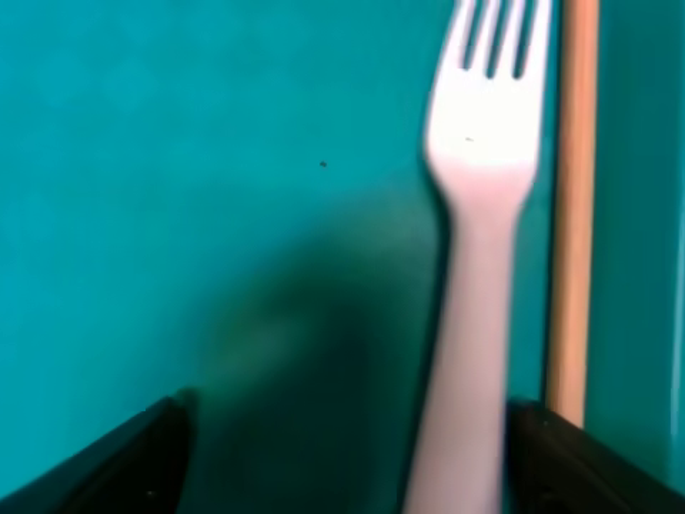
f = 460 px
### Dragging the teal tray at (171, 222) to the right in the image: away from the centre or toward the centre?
toward the centre

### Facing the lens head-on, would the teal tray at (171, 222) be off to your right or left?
right

